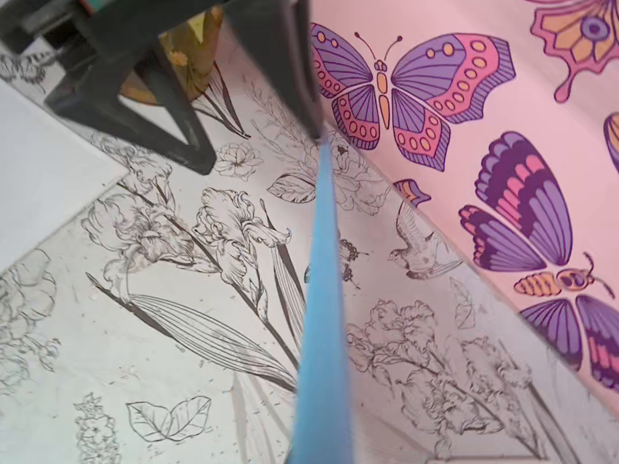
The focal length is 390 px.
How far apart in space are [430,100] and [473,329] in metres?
0.274

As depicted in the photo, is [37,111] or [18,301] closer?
[18,301]

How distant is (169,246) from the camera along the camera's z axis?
40.6 cm

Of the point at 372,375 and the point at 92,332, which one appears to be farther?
the point at 372,375

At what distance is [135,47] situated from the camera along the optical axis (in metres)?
0.137

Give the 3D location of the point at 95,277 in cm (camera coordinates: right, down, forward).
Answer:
(-19.6, 3.9, 36.6)

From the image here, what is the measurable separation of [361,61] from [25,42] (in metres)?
0.468

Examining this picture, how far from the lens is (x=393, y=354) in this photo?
426mm

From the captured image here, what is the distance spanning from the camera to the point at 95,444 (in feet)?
0.985

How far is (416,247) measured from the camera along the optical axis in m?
0.520

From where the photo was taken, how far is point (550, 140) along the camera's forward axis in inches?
17.18

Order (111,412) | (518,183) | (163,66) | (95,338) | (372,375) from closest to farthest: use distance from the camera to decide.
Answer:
(163,66) → (111,412) → (95,338) → (372,375) → (518,183)

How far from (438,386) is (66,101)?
0.410 meters

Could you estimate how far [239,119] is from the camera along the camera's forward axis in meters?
0.533

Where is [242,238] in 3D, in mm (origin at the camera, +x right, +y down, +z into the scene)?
(-74, 7, 439)

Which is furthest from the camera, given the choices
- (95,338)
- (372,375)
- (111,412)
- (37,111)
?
(37,111)

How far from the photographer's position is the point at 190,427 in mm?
326

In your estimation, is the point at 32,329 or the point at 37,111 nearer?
the point at 32,329

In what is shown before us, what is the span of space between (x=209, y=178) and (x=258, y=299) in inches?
5.93

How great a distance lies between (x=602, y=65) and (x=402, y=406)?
1.206ft

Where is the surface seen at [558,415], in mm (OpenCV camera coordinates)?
(296, 203, 458)

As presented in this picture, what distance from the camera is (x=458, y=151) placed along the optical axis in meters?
0.511

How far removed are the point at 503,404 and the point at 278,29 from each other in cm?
45.6
